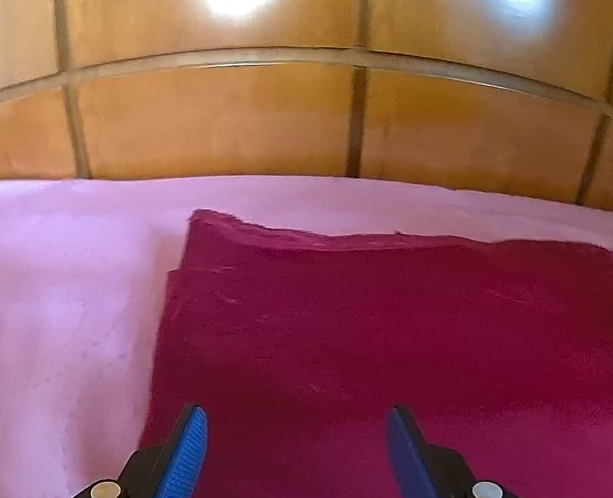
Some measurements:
i need the depth for the dark red cloth seen at <432, 360>
Answer in m.
0.202
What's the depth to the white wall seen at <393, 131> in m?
No white wall in this image
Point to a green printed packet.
Can't see any green printed packet
What's the camera depth reading for the wooden panelled wall seen at <298, 66> in m?
0.468
